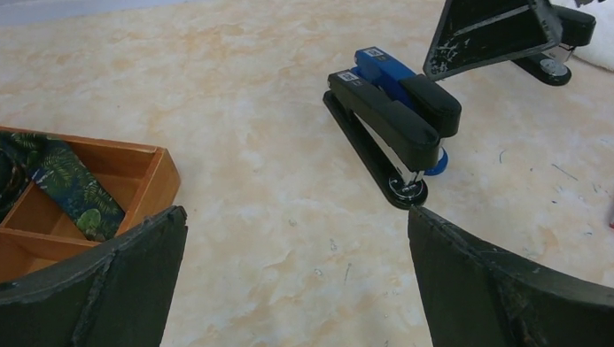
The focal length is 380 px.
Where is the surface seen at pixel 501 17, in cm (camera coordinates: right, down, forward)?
(10.6, -8.5, 20.8)

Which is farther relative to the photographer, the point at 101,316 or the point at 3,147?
the point at 3,147

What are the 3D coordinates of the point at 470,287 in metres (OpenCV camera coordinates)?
(0.041, 0.029, 0.098)

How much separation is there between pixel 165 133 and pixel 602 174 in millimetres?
411

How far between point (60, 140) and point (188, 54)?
198 mm

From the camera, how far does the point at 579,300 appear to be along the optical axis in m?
0.064

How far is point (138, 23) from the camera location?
1.576 ft

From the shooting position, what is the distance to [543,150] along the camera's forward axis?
1.209 ft

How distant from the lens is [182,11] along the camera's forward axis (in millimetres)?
498

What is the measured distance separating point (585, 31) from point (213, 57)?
38.6 cm

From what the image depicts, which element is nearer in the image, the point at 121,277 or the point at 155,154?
the point at 121,277

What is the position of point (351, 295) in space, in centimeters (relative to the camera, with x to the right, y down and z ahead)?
(3.2, 8.9, 28.3)

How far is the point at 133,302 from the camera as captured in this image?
0.100m

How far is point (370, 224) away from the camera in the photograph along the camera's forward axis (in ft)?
1.042

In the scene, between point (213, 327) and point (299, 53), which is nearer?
point (213, 327)

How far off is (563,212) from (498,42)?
0.190 m

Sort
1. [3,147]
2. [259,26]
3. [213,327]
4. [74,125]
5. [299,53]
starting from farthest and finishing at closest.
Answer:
[259,26] > [299,53] > [74,125] > [3,147] > [213,327]

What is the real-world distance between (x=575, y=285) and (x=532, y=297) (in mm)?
13

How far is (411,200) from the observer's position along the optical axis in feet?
1.064

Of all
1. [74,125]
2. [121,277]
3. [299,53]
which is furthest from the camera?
[299,53]

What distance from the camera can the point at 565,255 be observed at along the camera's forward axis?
1.001 feet

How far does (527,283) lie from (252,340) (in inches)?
8.77

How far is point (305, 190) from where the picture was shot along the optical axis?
33.6 cm
